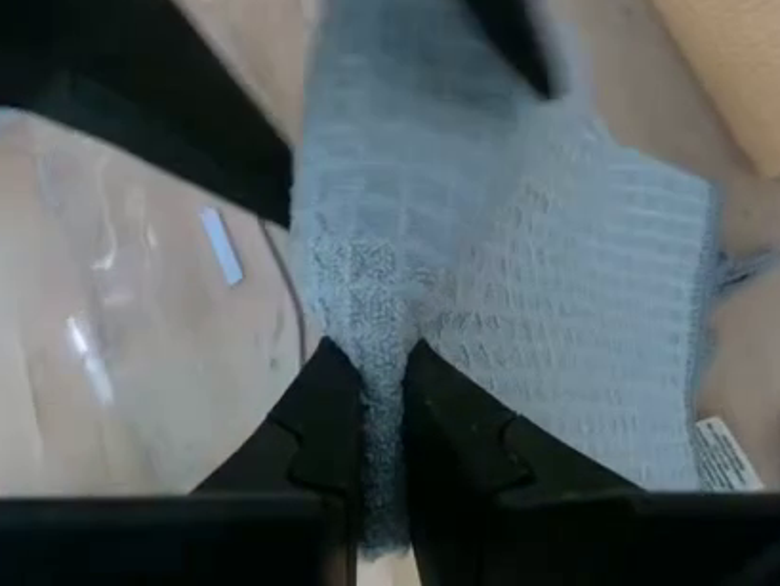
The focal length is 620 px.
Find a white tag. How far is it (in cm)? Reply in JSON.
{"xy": [725, 466], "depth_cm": 20.2}
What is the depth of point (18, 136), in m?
0.376
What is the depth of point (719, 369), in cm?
20.5
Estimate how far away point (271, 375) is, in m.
0.285
